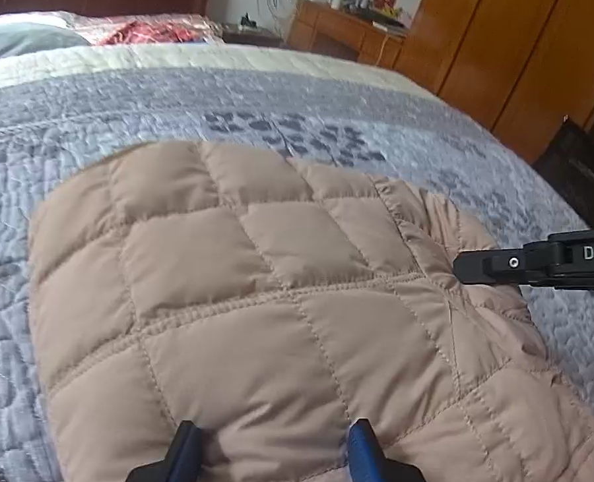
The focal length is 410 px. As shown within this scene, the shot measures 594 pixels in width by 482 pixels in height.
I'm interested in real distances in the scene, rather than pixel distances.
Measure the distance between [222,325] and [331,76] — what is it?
2.175ft

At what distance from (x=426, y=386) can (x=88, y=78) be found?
0.535 meters

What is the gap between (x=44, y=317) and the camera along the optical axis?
0.152 meters

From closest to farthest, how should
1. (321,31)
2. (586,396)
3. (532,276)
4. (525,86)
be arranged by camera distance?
(532,276), (586,396), (525,86), (321,31)

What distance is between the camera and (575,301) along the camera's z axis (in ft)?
1.263

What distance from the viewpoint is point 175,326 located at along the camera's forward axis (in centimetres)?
13.7

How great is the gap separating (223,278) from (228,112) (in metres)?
0.347

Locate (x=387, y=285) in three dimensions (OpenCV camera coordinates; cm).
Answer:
(3.9, 1.8, 17.2)

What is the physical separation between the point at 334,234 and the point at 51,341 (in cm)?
13.4

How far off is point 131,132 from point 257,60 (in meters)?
0.381

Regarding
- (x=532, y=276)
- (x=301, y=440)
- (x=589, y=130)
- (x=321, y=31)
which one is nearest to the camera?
(x=301, y=440)

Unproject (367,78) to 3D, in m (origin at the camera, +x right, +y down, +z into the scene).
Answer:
(0.143, -0.337, 0.777)

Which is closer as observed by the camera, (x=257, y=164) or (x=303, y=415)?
(x=303, y=415)

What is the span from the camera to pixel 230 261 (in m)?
0.159

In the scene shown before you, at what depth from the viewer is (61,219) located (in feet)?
0.584

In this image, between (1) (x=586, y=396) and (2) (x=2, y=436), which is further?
(1) (x=586, y=396)

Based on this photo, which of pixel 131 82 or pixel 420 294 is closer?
pixel 420 294

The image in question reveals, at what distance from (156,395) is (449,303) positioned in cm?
13.0

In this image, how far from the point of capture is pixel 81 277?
15.5 centimetres

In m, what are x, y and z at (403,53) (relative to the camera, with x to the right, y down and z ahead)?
(0.583, -1.057, 2.023)

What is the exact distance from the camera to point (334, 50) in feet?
8.189

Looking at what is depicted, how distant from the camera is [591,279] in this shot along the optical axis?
0.151 m

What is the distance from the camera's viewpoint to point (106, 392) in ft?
0.398
